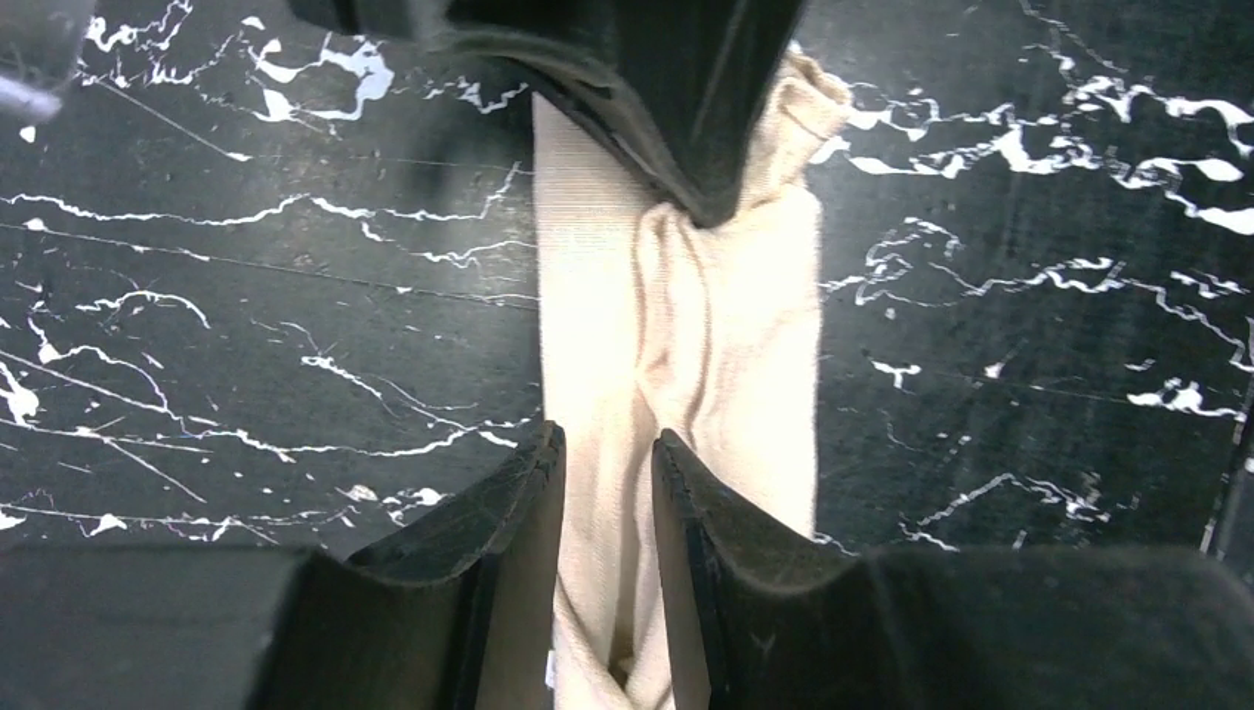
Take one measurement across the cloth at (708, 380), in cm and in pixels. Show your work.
Real size: about 8.5 cm
Endpoints: (543, 380), (815, 380)
Apparent size = 815 - 543 = 272 px
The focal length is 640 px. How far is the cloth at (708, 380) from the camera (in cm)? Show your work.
Distance = focal length * real size / apparent size = 640 * 8.5 / 272 = 20.0 cm
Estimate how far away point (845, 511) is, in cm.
22.3
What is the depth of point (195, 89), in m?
0.190
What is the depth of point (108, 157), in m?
0.192
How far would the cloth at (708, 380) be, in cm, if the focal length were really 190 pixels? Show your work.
Distance = focal length * real size / apparent size = 190 * 8.5 / 272 = 5.9 cm
